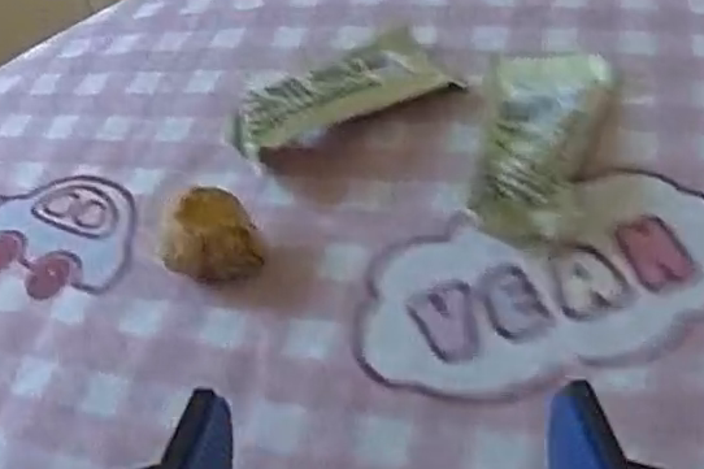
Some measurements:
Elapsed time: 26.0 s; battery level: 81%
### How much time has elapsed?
26.0 s

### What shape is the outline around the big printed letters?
A puffy cloud shape

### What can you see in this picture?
Two pale green wrapped packets and a golden-brown lump lie on a pink and white checked cloth with printed cartoon designs, with two gripper tips at the bottom edge.

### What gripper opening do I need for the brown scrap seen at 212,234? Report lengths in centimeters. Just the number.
2.6

